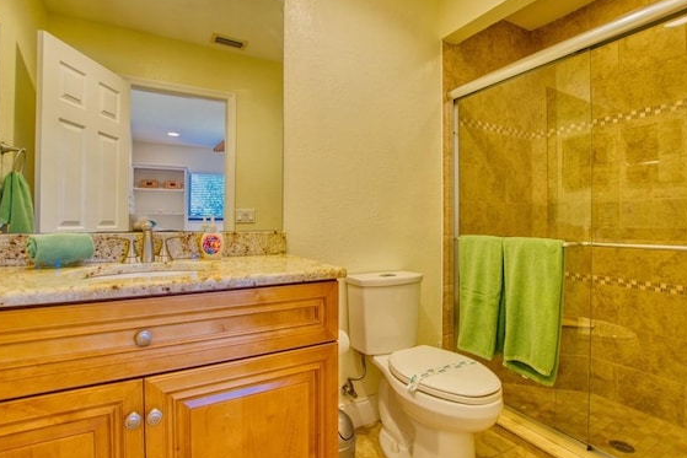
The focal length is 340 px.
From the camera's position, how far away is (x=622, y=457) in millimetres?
1450

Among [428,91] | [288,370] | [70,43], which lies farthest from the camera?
[428,91]

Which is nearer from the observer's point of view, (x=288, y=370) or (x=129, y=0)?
(x=288, y=370)

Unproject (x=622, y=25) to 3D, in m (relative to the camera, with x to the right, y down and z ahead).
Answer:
(1.04, -0.76, 1.29)

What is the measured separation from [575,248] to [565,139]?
644 millimetres

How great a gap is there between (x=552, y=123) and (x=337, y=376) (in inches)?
77.1

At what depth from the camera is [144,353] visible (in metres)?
0.75

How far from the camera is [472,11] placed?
1.75m

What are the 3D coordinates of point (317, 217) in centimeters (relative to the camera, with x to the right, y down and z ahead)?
(-12, -5, 159)

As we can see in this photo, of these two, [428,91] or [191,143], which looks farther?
[428,91]

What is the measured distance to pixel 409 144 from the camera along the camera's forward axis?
6.07ft

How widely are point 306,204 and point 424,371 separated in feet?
2.77

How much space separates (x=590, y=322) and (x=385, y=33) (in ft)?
6.29

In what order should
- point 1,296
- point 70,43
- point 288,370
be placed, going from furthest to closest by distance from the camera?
point 70,43 → point 288,370 → point 1,296

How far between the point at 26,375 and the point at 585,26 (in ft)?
9.58

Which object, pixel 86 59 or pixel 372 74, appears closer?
pixel 86 59

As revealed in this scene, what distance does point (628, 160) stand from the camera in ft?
6.25

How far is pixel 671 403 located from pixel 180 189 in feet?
8.23

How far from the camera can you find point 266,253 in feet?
4.73

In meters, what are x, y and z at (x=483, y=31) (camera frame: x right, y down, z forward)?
(0.86, -1.22, 2.12)

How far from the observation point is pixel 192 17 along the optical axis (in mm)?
1344

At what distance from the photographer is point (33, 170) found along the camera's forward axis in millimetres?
1089

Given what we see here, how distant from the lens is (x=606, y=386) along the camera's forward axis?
1.93m
